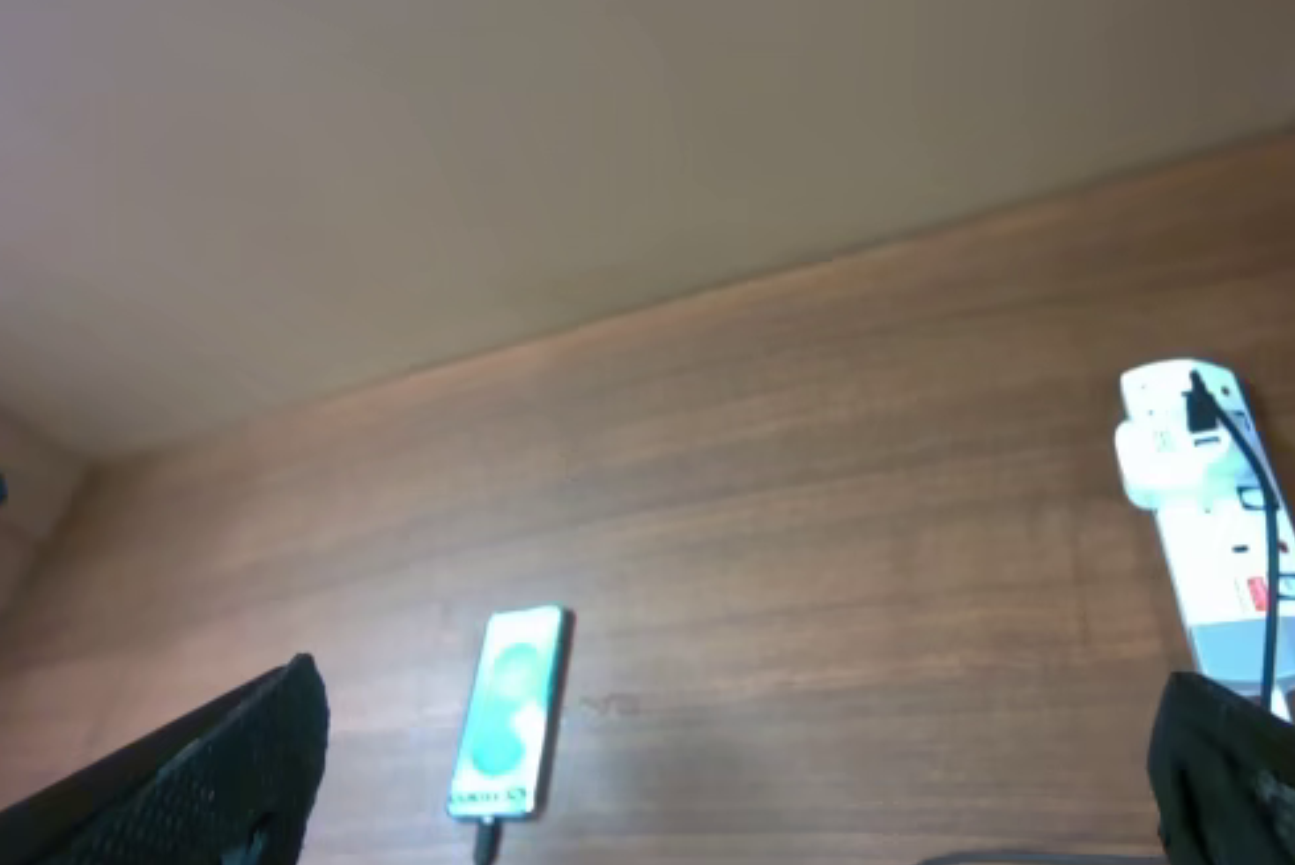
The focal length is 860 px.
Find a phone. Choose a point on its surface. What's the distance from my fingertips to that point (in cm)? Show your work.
Where the fingertips would meet: pixel (737, 712), depth ≈ 9.5 cm
Phone: pixel (498, 792), depth ≈ 56.6 cm
Ahead = object depth − fingertip depth = 56.6 − 9.5 = 47.1 cm
Right of the fingertips ≈ -16.0 cm
Down from the fingertips ≈ 22.7 cm
Distance = √(ahead² + right² + down²) = √(47.1² + (-16.0)² + 22.7²) = 54.7 cm
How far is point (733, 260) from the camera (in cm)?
77.3
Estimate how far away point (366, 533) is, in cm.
77.8
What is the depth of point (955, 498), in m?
0.572
